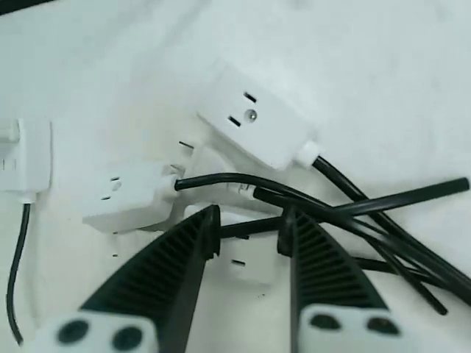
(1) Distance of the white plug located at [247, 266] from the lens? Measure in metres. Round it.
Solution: Around 0.14 m.
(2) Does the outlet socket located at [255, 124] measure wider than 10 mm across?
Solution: yes
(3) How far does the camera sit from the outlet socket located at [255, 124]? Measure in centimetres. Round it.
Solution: Around 14 cm.
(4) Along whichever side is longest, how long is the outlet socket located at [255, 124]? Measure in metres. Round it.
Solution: Roughly 0.05 m.
